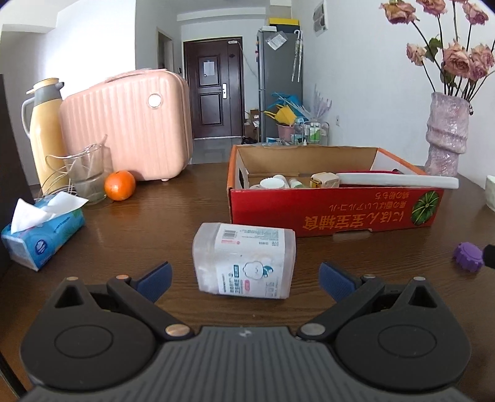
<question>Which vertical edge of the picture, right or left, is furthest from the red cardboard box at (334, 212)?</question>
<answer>Left</answer>
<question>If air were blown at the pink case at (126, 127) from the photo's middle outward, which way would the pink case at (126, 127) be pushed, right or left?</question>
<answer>Left</answer>
